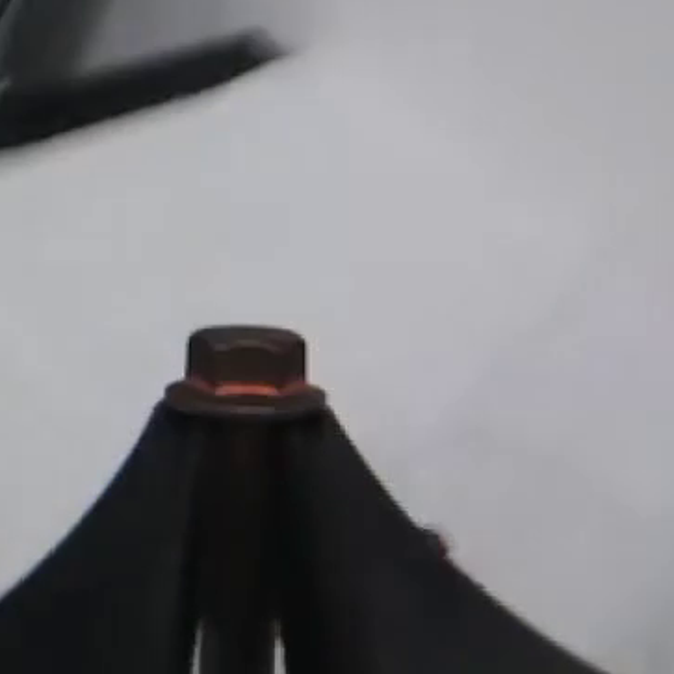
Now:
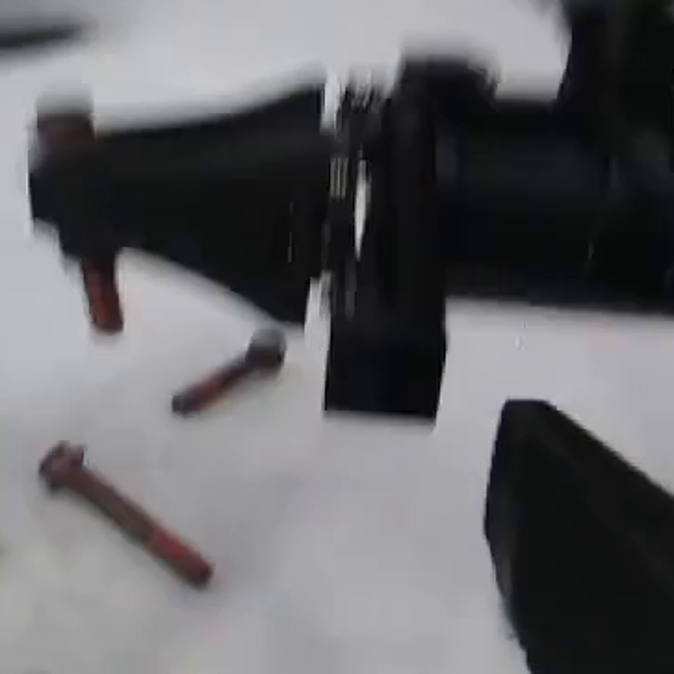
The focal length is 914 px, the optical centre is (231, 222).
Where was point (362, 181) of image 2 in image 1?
moved
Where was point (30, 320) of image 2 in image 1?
hidden
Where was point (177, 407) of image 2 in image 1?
hidden
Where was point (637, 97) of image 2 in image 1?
moved
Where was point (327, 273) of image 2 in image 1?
moved
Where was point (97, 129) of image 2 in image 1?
moved
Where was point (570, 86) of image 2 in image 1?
moved
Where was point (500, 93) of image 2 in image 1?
moved
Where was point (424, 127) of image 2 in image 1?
moved
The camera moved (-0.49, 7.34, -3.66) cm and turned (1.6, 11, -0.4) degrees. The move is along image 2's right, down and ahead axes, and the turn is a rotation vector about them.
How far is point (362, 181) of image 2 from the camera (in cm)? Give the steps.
Same point in image 1: it moved, so can't triangulate
Depth ≈ 19.4 cm
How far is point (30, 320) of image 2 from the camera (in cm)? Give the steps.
Same point in image 1: hidden, so can't triangulate
Depth ≈ 41.6 cm
